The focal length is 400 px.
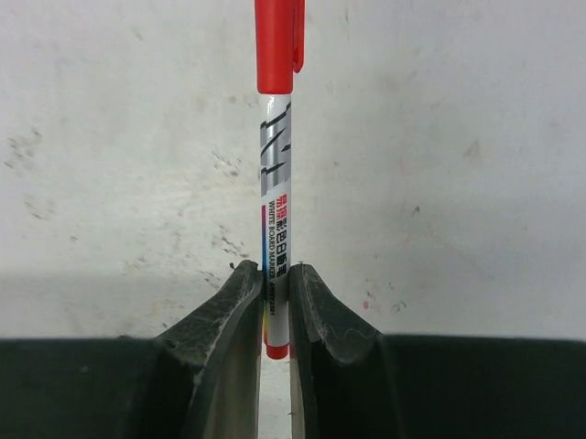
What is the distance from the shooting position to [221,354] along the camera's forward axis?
0.061m

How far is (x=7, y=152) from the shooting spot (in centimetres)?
30.3

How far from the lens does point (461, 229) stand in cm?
27.4

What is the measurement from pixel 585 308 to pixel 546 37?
0.183m

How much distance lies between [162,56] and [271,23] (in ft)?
0.703

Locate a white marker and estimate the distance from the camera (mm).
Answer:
(275,155), 122 mm

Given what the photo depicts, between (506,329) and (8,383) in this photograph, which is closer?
(8,383)

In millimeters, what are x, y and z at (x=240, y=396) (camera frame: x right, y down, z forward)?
(-9, 31, 70)

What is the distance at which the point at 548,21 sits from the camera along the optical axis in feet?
0.866

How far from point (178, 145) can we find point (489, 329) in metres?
0.255

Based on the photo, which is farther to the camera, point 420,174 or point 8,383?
point 420,174

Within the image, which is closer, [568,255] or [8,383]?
[8,383]

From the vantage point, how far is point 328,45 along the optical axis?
278mm

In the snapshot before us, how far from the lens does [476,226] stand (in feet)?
0.894

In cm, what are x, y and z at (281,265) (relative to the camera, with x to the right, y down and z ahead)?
(-0.4, 1.6, 13.6)

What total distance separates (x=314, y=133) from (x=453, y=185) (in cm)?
10.2

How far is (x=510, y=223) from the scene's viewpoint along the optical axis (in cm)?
27.0

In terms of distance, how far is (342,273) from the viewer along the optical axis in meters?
0.282
